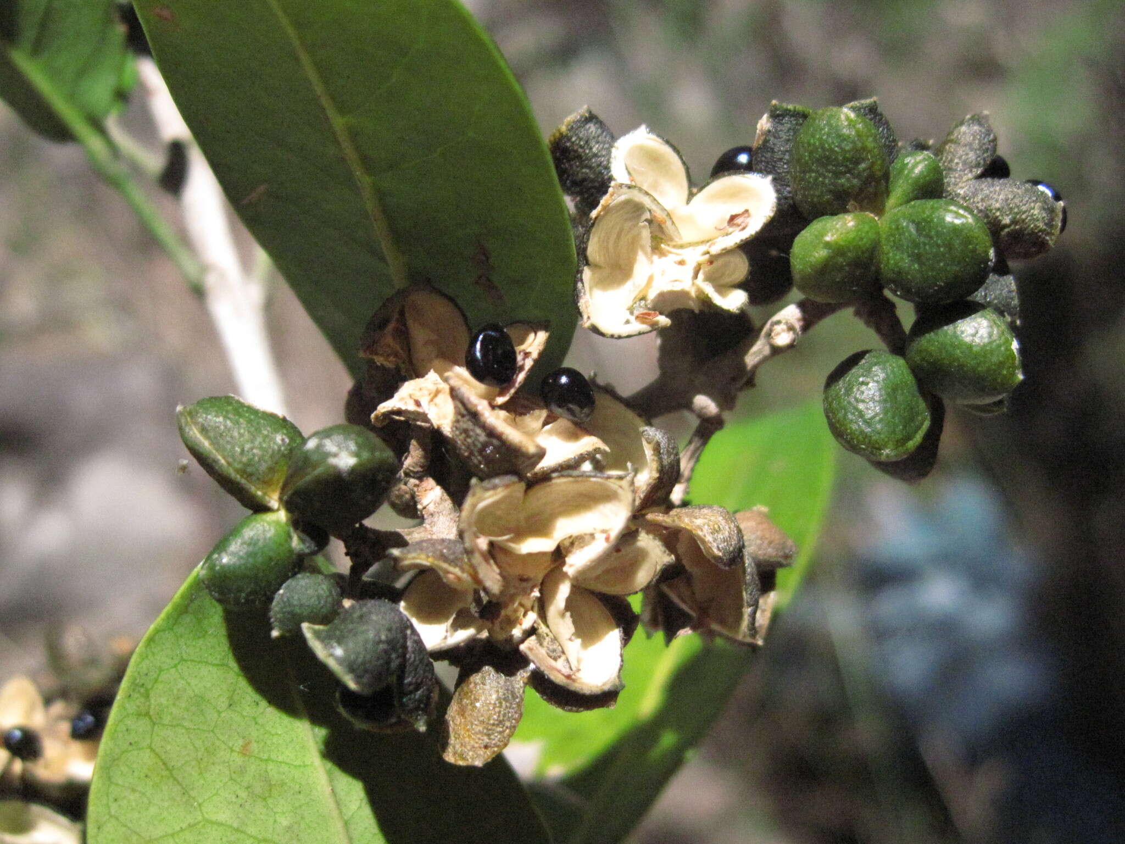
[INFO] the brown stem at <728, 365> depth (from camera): 0.094 m
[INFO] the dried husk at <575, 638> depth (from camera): 0.084 m
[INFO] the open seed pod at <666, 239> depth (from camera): 0.091 m
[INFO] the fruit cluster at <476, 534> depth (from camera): 0.079 m
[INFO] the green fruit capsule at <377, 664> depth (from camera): 0.076 m
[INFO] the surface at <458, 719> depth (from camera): 0.081 m
